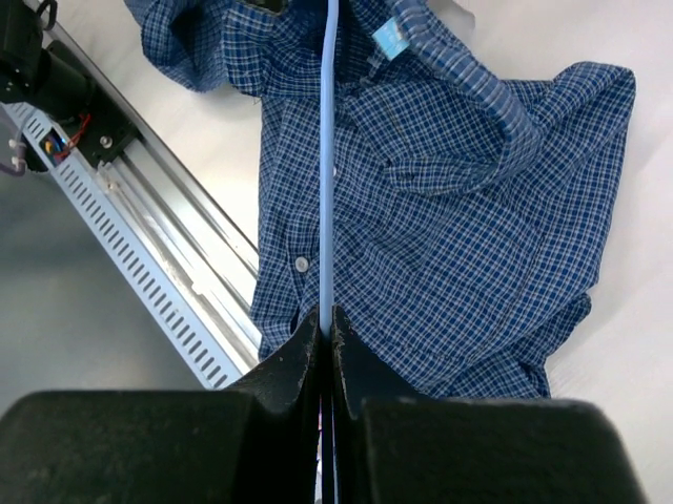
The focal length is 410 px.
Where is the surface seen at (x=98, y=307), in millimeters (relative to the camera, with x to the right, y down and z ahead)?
(-263, 57, 451)

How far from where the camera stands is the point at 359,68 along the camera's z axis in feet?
1.12

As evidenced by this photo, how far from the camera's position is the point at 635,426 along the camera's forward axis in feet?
1.01

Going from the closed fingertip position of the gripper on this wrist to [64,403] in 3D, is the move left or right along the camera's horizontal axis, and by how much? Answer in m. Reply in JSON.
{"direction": "left", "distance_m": 0.018}

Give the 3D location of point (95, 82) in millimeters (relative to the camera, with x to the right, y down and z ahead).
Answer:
(-294, -211, 496)

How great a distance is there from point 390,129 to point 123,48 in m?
0.39

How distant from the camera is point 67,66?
46.3cm

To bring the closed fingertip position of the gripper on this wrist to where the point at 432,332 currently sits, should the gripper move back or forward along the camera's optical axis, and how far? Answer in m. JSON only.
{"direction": "forward", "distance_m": 0.148}

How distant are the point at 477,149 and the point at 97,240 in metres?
0.42

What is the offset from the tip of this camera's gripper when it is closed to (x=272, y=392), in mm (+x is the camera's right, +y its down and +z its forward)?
(-8, 5, -73)

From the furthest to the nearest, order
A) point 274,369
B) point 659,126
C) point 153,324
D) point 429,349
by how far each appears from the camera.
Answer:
point 153,324 → point 659,126 → point 429,349 → point 274,369

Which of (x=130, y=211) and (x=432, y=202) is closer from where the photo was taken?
(x=432, y=202)

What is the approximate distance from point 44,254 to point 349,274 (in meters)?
0.39

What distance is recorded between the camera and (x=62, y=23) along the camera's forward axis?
54.0 centimetres

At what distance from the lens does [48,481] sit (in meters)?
0.03

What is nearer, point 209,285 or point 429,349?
point 429,349

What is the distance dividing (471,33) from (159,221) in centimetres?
37.2

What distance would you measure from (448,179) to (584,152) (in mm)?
109

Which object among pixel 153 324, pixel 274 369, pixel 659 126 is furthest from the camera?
pixel 153 324

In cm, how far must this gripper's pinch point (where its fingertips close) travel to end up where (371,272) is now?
17.5

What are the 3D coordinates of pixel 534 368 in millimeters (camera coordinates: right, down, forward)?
(153, 87, 316)

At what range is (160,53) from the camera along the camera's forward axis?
421mm

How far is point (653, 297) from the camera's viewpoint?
319 millimetres

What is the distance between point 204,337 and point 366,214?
21.1 centimetres

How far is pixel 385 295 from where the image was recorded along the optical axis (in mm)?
313

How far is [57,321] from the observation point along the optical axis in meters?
0.46
